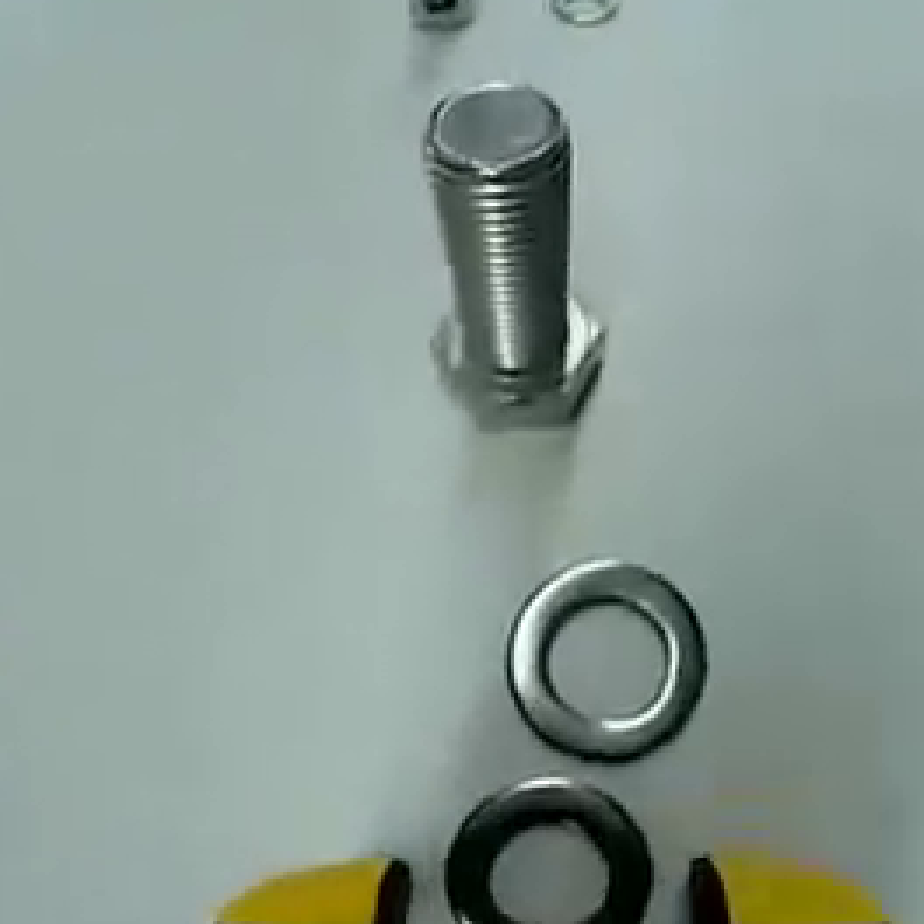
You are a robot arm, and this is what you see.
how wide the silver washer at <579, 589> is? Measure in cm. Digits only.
3.6
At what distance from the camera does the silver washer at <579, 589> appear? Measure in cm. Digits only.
13.6
